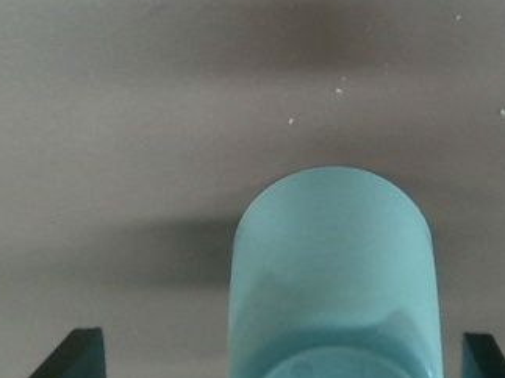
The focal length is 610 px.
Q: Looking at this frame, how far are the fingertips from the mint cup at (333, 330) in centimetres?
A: 2.2 centimetres
